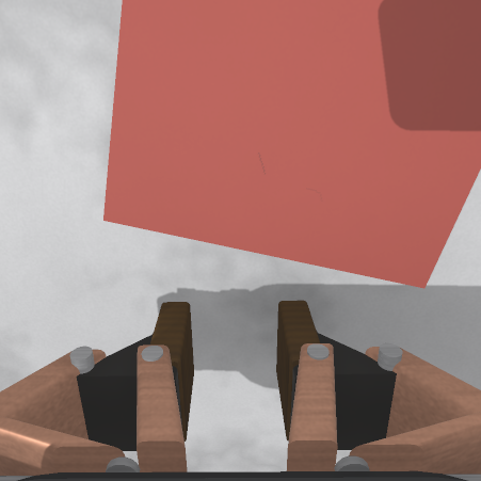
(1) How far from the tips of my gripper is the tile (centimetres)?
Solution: About 6 cm.
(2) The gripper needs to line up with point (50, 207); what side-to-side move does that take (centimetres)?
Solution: Left by 5 cm.
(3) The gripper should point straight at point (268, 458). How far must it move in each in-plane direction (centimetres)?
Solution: Right by 1 cm, down by 5 cm.
